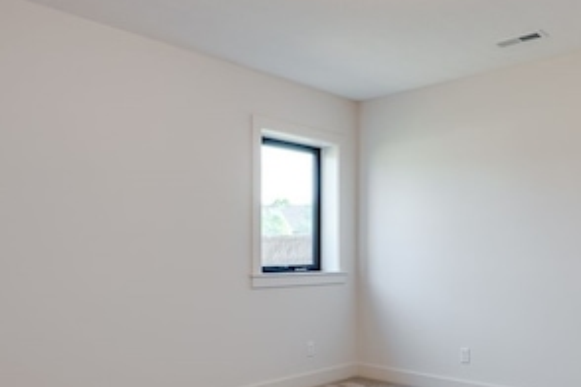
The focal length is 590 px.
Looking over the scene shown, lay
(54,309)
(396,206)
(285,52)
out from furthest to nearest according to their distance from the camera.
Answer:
(396,206), (285,52), (54,309)

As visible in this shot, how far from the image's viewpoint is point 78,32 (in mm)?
3734

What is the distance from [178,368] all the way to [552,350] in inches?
100

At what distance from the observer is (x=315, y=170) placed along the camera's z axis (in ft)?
17.1

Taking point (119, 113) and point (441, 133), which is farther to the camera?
point (441, 133)

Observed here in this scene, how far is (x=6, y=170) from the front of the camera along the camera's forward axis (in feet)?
11.2

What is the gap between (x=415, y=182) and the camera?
478 centimetres

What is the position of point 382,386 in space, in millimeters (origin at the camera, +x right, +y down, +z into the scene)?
(762, 1583, 4636)

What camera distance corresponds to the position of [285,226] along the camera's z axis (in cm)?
489

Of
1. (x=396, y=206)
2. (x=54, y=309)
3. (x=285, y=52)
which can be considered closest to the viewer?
(x=54, y=309)

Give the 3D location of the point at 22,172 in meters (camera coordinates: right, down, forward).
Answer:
(-1.42, -0.09, 3.47)

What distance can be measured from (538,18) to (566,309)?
6.22ft

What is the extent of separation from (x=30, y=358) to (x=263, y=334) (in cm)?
161

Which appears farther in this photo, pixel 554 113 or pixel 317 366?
pixel 317 366

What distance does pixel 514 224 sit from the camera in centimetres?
408

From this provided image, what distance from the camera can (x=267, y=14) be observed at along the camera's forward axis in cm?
353

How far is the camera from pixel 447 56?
4017 mm

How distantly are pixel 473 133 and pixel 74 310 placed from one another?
2989mm

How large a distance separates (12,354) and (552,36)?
11.9ft

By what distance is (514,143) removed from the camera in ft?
13.6

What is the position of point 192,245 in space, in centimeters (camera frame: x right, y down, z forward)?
(-64, 37, 413)

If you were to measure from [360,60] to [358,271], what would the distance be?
191 cm

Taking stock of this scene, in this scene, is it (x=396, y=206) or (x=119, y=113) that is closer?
(x=119, y=113)
